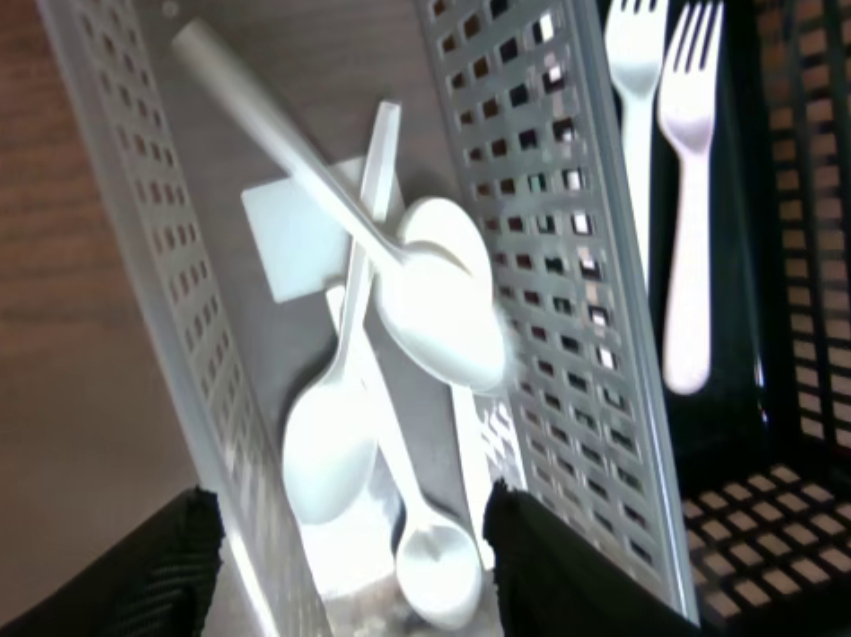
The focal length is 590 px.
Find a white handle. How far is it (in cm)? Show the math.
Pixel: (690, 287)
Opposite edges: (686, 162), (686, 393)
Apparent size = 393 − 162 = 231 px
Actual size ≈ 10.0 cm
Distance from the camera = focal length × actual size ÷ apparent size = 590 × 10.0 ÷ 231 = 25.5 cm
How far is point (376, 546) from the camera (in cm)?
25.1
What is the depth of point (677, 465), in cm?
26.3
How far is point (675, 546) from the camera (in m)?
0.174
